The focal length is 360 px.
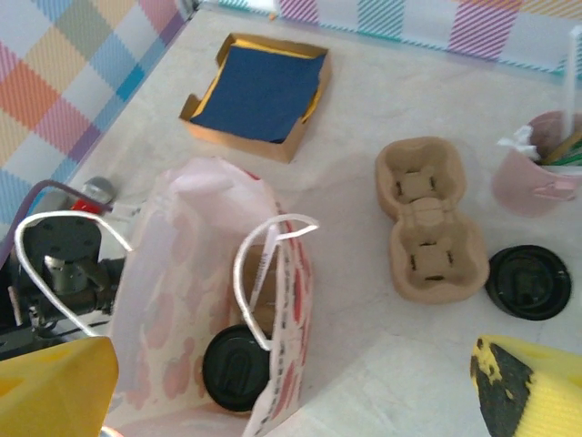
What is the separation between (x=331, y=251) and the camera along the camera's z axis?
53.9 cm

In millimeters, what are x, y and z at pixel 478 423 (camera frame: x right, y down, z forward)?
(229, 243, 421)

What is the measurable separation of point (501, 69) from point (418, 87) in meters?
0.14

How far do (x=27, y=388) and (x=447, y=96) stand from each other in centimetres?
66.6

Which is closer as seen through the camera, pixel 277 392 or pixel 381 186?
pixel 277 392

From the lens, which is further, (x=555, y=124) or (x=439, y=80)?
(x=439, y=80)

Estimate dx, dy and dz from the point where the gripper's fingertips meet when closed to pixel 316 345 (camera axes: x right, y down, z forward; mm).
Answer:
(40, 138, 399)

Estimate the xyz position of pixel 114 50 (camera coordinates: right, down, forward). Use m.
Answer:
(-0.367, -0.359, 0.753)

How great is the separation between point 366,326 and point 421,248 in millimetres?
129

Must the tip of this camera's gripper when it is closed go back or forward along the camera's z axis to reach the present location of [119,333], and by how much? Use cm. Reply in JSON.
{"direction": "forward", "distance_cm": 20.2}

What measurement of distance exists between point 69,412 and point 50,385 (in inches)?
0.41

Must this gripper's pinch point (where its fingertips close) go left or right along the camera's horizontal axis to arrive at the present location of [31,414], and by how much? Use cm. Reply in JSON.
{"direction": "left", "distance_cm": 4.8}

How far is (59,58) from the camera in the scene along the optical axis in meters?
0.66

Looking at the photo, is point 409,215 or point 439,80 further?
point 439,80

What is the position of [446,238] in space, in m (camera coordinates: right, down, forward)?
(0.207, 0.024, 0.462)

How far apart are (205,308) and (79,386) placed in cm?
38.2

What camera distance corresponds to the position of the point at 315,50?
2.068ft

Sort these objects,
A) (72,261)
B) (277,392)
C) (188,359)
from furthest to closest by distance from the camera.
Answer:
(188,359) → (72,261) → (277,392)

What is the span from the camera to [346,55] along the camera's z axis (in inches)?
26.72

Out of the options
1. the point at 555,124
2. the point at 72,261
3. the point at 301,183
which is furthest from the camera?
the point at 301,183

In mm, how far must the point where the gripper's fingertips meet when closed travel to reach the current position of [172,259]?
298

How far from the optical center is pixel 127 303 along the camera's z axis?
12.02 inches

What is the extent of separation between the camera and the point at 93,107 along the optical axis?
0.76 m

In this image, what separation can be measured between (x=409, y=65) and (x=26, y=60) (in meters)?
0.68

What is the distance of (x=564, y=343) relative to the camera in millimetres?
434

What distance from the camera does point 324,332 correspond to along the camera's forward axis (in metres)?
0.50

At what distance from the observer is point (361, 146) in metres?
0.60
